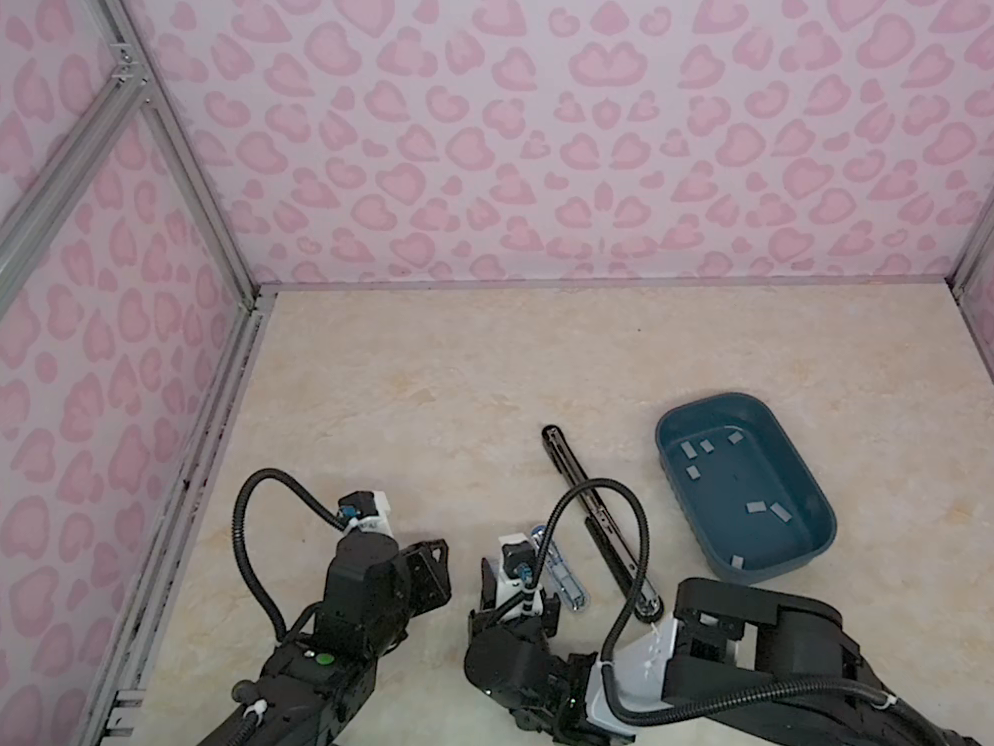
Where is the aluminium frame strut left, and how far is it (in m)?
(117, 87), 0.911 m
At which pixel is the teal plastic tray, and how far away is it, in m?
(727, 442), 1.031 m
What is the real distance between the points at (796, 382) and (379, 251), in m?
0.687
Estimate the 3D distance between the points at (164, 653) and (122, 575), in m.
0.141
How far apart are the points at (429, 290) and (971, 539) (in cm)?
87.3
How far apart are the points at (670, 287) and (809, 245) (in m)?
0.234
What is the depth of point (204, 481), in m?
1.031
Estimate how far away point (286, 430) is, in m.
1.062
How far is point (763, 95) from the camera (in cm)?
102.0
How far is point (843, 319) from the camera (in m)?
1.194
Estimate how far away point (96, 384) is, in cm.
90.6
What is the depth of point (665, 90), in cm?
101.4
